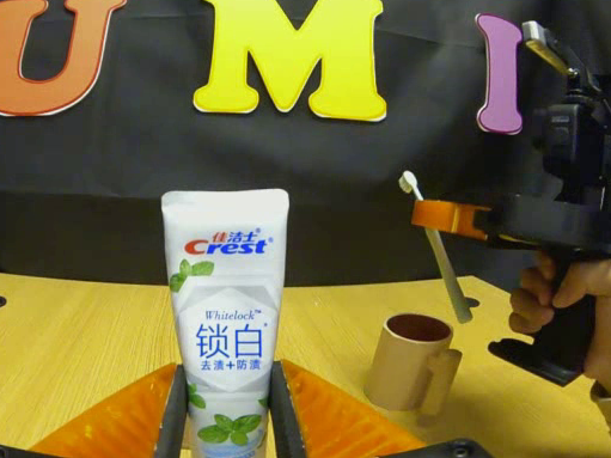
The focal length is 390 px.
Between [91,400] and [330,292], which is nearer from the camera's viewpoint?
[91,400]

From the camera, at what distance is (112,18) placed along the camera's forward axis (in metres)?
0.504

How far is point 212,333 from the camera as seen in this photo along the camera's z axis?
10.9 cm

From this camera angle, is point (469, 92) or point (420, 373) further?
point (469, 92)

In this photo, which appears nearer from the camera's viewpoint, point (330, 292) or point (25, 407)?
point (25, 407)

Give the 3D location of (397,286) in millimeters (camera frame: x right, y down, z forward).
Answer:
(189, 131, 752)

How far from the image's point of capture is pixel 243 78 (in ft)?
1.948

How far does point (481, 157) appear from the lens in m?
0.724

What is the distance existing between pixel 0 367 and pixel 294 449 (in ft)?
1.312

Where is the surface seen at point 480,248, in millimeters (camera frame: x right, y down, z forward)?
(403, 53, 813)

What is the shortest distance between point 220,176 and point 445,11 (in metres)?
0.628

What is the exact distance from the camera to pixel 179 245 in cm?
10.2

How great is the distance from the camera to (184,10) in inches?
21.39

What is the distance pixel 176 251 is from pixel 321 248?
598 mm

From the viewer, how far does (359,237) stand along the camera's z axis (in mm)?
714

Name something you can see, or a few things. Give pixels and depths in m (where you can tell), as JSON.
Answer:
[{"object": "white toothbrush", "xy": [437, 248]}, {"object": "white toothpaste tube", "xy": [225, 334], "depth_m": 0.110}, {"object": "tan cup", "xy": [413, 361], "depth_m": 0.327}]

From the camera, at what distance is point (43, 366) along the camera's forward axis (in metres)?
0.322

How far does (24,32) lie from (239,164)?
19.03 inches
